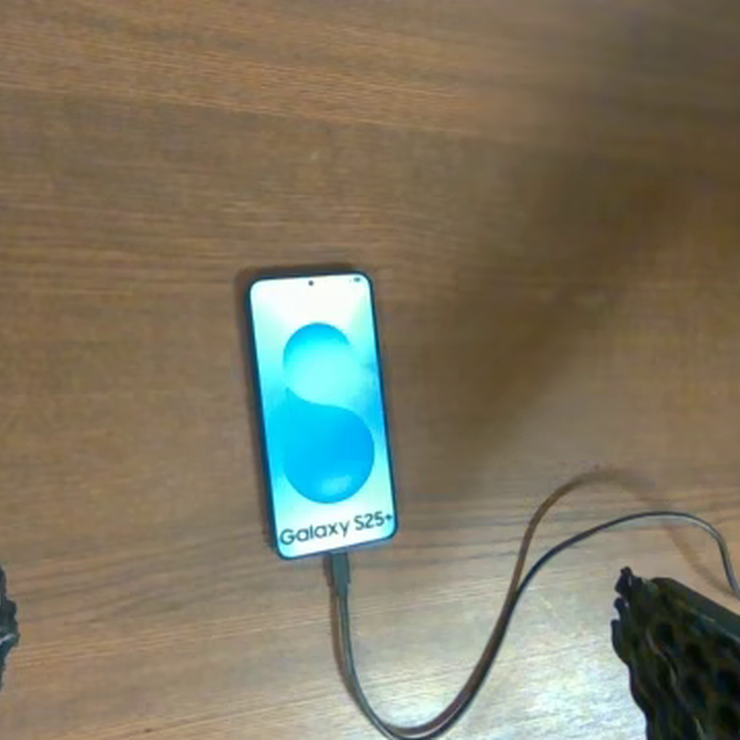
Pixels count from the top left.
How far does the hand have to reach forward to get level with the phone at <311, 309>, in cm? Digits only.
28.6
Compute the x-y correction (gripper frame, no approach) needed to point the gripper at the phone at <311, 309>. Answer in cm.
1.0 to the left, then 6.4 down
